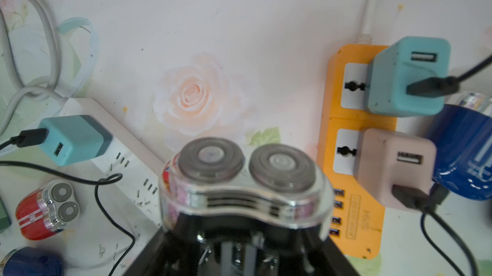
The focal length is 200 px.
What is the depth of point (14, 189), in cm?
28.7
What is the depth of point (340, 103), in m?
0.166
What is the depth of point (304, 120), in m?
0.202
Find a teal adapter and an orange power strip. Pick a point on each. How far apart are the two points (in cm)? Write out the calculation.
Teal adapter: at (77, 140), depth ≈ 18.4 cm
Orange power strip: at (359, 213), depth ≈ 16.6 cm
Difference in the image plane ≈ 24.9 cm
Depth difference = 18.4 - 16.6 = 1.8 cm
Straight-line distance = √(difference in the image plane² + depth difference²) = √(24.9² + 1.8²) = 25.0 cm
